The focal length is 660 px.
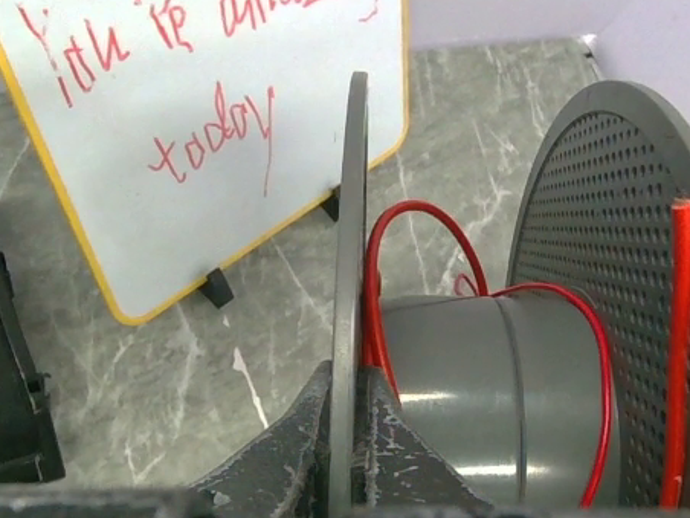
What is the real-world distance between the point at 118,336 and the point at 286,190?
186mm

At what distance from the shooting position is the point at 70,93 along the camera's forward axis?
0.41 m

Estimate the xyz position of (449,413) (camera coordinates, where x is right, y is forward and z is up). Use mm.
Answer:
(25, 152, -36)

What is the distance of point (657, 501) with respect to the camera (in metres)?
0.13

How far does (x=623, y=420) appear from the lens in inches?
5.61

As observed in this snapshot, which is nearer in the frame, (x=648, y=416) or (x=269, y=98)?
(x=648, y=416)

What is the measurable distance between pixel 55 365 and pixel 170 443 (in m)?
0.10

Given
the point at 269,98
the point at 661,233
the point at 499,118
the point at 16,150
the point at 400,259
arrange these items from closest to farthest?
the point at 661,233 < the point at 269,98 < the point at 16,150 < the point at 400,259 < the point at 499,118

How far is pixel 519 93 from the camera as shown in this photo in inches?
32.50

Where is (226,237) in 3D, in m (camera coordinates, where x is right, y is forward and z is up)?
(-0.097, 0.557, 0.017)

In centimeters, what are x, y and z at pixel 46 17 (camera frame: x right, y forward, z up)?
(-16.5, 38.2, 13.3)

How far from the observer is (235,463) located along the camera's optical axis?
0.291 feet

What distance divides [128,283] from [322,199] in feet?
0.68

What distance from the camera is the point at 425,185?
712mm

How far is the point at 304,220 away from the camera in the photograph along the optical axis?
2.106 ft

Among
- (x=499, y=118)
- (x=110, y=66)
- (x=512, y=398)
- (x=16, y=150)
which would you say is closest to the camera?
(x=512, y=398)

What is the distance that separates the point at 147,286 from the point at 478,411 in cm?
40.6

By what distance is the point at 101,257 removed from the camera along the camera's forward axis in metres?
0.47

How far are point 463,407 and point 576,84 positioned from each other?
2.686 ft

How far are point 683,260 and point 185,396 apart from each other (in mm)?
475

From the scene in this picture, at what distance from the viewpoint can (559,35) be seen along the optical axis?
2.954 feet
